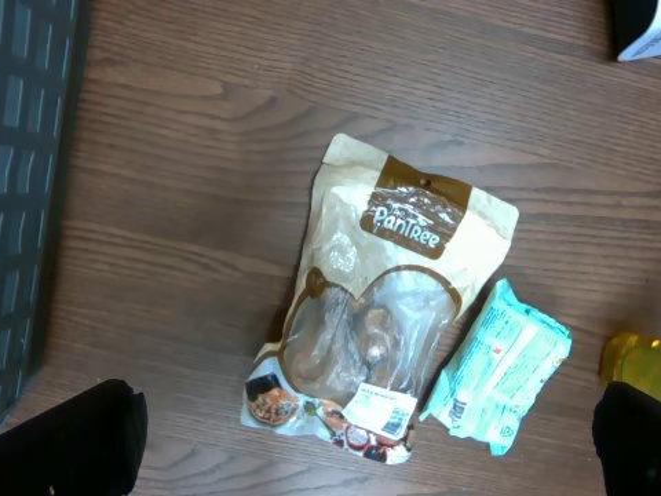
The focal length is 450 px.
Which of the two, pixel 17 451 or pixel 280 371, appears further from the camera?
pixel 280 371

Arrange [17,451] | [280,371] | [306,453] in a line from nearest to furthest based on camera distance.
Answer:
[17,451], [280,371], [306,453]

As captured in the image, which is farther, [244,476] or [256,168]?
[244,476]

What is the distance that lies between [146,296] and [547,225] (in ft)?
1.054

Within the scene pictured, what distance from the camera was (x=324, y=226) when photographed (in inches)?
12.81

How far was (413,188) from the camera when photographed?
0.329 meters

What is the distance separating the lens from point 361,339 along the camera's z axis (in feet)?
1.067

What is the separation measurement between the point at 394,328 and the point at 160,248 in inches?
7.39

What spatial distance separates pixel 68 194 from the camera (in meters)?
0.343

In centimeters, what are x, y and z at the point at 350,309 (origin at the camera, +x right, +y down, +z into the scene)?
(1.5, 4.4, 32.4)

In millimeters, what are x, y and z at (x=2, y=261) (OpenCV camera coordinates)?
(-186, 7, 262)

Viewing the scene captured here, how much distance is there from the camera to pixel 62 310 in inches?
13.83

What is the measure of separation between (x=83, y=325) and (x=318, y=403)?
0.625 ft

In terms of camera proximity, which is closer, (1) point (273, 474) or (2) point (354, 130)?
(2) point (354, 130)

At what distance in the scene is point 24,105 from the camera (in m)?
0.252

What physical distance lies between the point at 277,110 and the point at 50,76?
14.3 cm

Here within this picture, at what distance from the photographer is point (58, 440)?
0.239 ft

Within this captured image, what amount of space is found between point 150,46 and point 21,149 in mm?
127

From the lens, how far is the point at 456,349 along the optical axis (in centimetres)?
35.6

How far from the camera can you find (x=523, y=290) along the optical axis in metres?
0.356

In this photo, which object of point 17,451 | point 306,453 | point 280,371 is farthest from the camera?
point 306,453

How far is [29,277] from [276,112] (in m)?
0.200

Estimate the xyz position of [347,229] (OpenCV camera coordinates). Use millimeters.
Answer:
(13, -14, 327)
